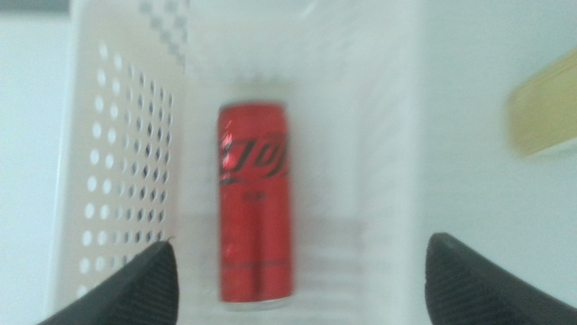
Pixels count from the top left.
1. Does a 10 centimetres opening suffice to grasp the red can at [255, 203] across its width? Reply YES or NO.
YES
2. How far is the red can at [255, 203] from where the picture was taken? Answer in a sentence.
The distance between the lens and the red can at [255, 203] is 26.5 centimetres.
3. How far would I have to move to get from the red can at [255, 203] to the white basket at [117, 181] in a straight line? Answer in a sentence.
distance from the red can at [255, 203] to the white basket at [117, 181] is roughly 8.4 centimetres
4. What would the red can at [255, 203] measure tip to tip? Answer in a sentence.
Physically, the red can at [255, 203] is about 13.0 centimetres in length.
